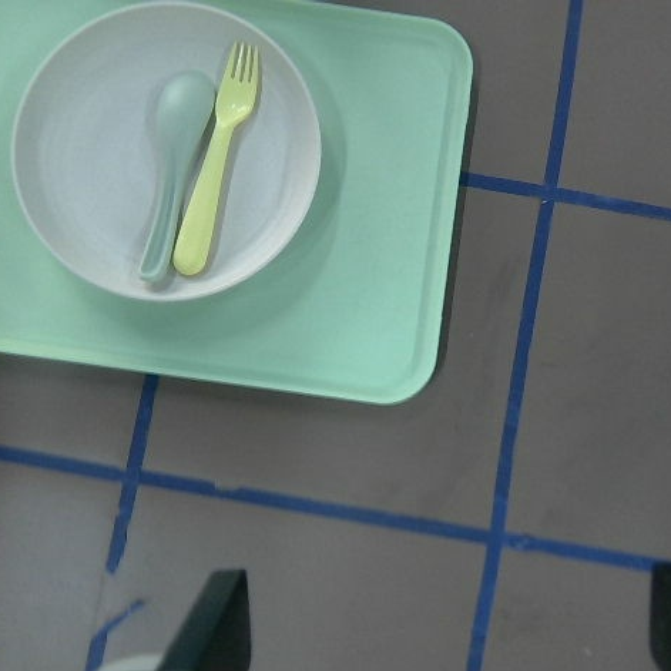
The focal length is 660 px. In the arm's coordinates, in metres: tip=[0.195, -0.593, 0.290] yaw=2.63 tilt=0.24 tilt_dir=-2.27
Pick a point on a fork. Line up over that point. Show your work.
Fork: at (237, 99)
Going straight down, the gripper lands at: (400, 486)
Error right in the picture ≈ -0.107 m
Error up in the picture ≈ 0.260 m
Picture right, in the arm's axes = (cos(yaw), sin(yaw)) = (cos(2.63), sin(2.63)) = (-0.872, 0.490)
Picture up, in the arm's axes = (-sin(yaw), cos(yaw)) = (-0.490, -0.872)
Move = error right * picture right + error up * picture up = -0.107 * (-0.872, 0.490) + 0.260 * (-0.490, -0.872) = (-0.034, -0.279) m
Target = tip + move = (0.195, -0.593) + (-0.034, -0.279) = (0.161, -0.872) m
Length of the move = sqrt((-0.034)^2 + (-0.279)^2) = 0.281 m
Lined up to begin with (within 0.02 m)? 0.281 >= 0.02, so no
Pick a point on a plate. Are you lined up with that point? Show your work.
Plate: at (84, 153)
Going straight down, the gripper lands at: (400, 486)
Error right in the picture ≈ -0.211 m
Error up in the picture ≈ 0.226 m
Picture right, in the arm's axes = (cos(yaw), sin(yaw)) = (cos(2.63), sin(2.63)) = (-0.872, 0.490)
Picture up, in the arm's axes = (-sin(yaw), cos(yaw)) = (-0.490, -0.872)
Move = error right * picture right + error up * picture up = -0.211 * (-0.872, 0.490) + 0.226 * (-0.490, -0.872) = (0.073, -0.300) m
Target = tip + move = (0.195, -0.593) + (0.073, -0.300) = (0.268, -0.893) m
Length of the move = sqrt(0.073^2 + (-0.300)^2) = 0.309 m
Lined up (within 0.02 m)? 0.309 >= 0.02, so no
